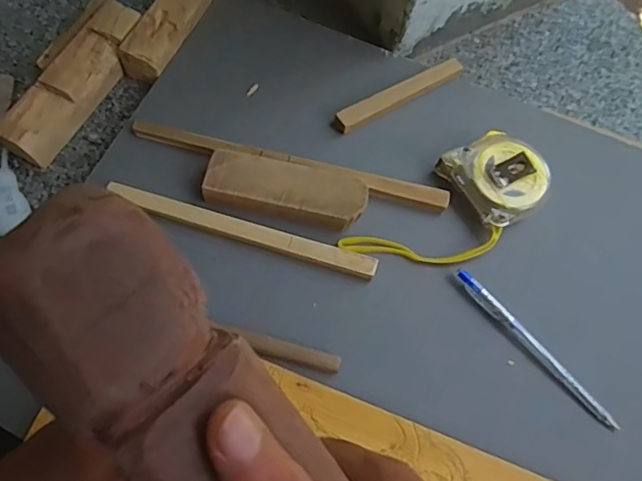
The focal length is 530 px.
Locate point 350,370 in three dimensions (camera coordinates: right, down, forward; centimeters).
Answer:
(2.0, 9.1, 39.2)

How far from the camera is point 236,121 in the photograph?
43.3 centimetres

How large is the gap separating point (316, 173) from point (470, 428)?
8.19 inches

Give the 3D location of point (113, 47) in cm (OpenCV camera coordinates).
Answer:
(-18.2, -16.9, 44.1)

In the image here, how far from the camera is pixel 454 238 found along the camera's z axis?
41.9 centimetres

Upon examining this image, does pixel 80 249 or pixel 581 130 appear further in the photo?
pixel 581 130

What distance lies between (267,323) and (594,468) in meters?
0.237

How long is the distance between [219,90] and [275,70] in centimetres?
5.5

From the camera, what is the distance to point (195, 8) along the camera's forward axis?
45.6cm

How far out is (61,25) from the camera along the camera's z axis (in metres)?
0.486

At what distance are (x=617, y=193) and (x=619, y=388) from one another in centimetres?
15.6

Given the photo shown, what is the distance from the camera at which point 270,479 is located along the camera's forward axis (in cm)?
10.9

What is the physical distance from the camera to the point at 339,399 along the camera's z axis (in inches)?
14.07

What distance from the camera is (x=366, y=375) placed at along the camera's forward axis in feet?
1.286

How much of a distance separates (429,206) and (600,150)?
0.544ft

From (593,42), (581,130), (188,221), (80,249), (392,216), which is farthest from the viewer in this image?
(593,42)

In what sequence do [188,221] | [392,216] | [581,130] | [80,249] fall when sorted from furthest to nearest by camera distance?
[581,130] → [392,216] → [188,221] → [80,249]

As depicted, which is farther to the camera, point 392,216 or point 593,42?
point 593,42

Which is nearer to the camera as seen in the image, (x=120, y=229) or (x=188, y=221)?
(x=120, y=229)

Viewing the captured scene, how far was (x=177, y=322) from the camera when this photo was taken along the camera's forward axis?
0.111 metres

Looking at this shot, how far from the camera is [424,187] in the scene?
415 millimetres

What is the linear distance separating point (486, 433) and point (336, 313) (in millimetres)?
129

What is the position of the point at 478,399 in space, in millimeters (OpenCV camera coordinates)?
(108, 109, 392)
